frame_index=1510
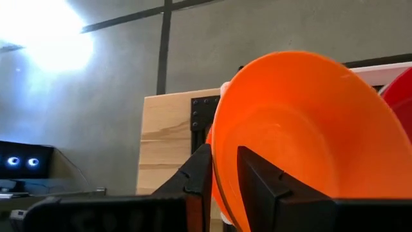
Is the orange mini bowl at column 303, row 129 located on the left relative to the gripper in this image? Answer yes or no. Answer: no
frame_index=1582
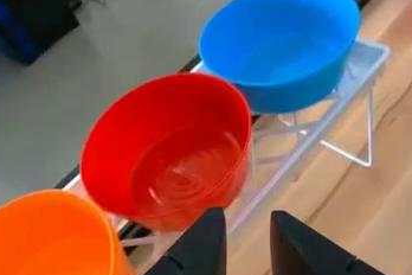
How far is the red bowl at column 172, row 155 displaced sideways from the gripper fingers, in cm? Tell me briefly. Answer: Approximately 4.5 centimeters to the left.
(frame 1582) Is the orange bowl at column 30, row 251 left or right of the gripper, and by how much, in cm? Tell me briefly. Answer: Approximately 13.4 centimeters to the left.
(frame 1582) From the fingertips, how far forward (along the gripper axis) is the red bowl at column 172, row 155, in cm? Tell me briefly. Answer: 18.4 centimeters.
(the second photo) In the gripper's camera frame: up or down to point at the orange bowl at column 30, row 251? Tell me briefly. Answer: Down, in the image.
